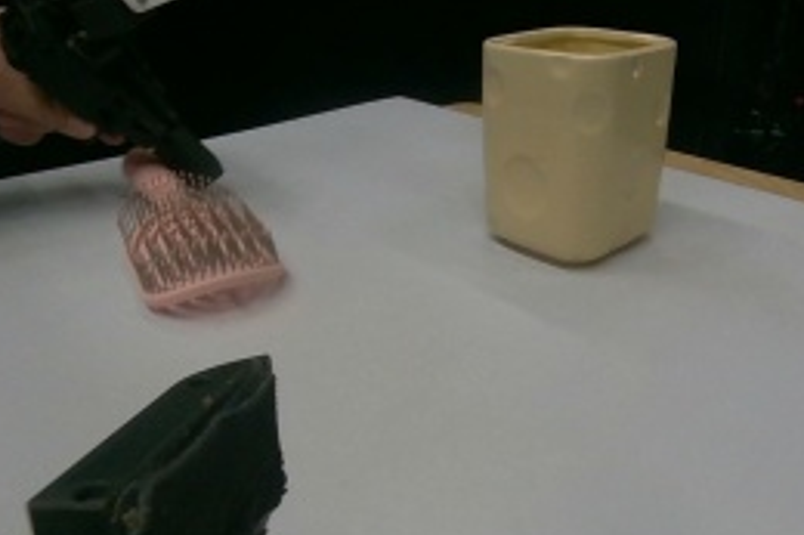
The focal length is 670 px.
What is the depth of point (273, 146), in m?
0.570
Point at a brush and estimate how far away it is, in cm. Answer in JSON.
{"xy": [202, 255], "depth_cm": 33.7}
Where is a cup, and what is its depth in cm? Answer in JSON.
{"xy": [576, 143], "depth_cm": 32.8}
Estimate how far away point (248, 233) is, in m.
0.357
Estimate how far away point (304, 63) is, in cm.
114.7
